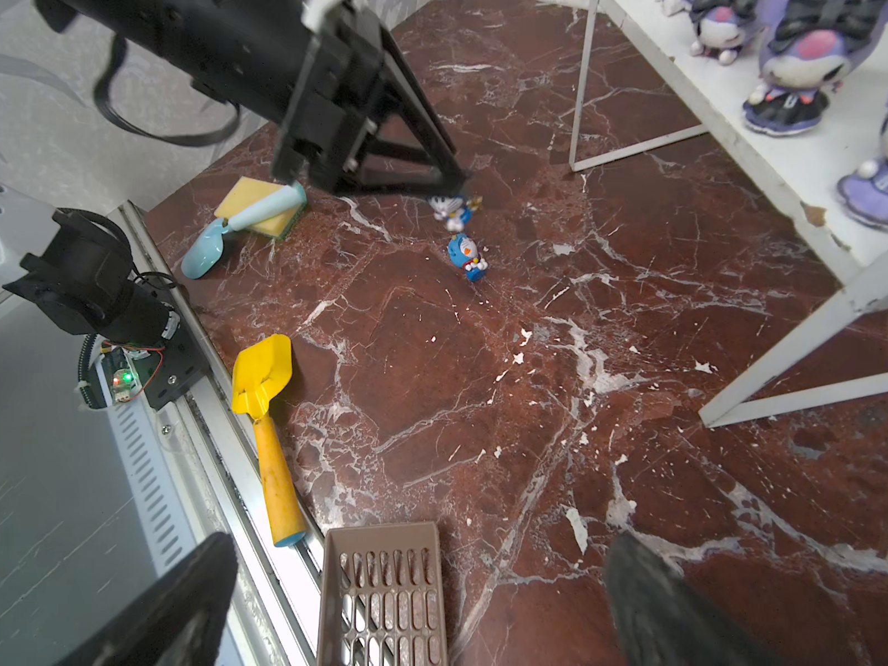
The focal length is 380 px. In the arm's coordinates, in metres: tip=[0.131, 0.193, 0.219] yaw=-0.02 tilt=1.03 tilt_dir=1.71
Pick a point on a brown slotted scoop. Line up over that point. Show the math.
Brown slotted scoop: pixel (382, 600)
Spot straight below the gripper: (486, 567)
Offset right in the picture ≈ -0.078 m
Offset up in the picture ≈ -0.019 m
Picture right, in the arm's axes = (cos(yaw), sin(yaw)) = (cos(-0.02), sin(-0.02)) = (1.000, -0.020)
Picture up, in the arm's axes = (-sin(yaw), cos(yaw)) = (0.020, 1.000)
Move = offset right × picture right + offset up × picture up = -0.078 × (1.000, -0.020) + (-0.019) × (0.020, 1.000) = (-0.078, -0.017) m
Target = tip + move = (0.131, 0.193) + (-0.078, -0.017) = (0.053, 0.176) m
Distance to move = √((-0.078)² + (-0.017)²) = 0.080 m
Lined up to begin with (within 0.02 m)? 0.080 ≥ 0.02, so no
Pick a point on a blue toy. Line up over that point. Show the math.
Blue toy: pixel (464, 255)
Spot straight below the gripper: (486, 567)
Offset right in the picture ≈ 0.006 m, ignoring height (the point only appears left of the landing spot because of the viewpoint)
Offset up in the picture ≈ 0.255 m
Picture right, in the arm's axes = (cos(yaw), sin(yaw)) = (cos(-0.02), sin(-0.02)) = (1.000, -0.020)
Picture up, in the arm's axes = (-sin(yaw), cos(yaw)) = (0.020, 1.000)
Move = offset right × picture right + offset up × picture up = 0.006 × (1.000, -0.020) + 0.255 × (0.020, 1.000) = (0.011, 0.255) m
Target = tip + move = (0.131, 0.193) + (0.011, 0.255) = (0.142, 0.448) m
Distance to move = √(0.011² + 0.255²) = 0.255 m
Lined up to begin with (within 0.02 m)? 0.255 ≥ 0.02, so no
